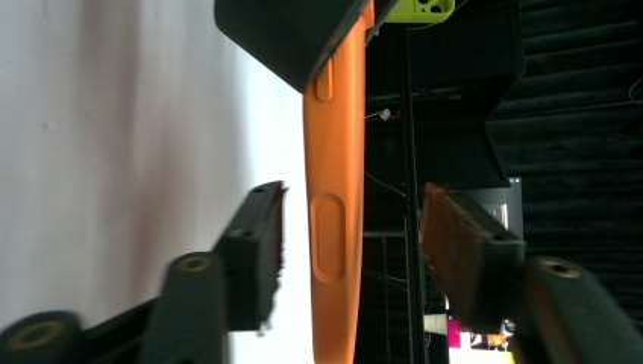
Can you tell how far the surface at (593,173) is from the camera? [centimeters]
Depth: 205.6 centimeters.

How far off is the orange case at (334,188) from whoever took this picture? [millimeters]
The depth is 80 millimeters.

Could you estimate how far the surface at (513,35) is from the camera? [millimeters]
Close to 1043 millimeters.

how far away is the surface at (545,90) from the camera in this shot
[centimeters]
Looks like 209.8 centimeters.

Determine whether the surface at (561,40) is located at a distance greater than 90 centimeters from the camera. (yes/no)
Yes.

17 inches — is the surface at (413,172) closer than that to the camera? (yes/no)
No.

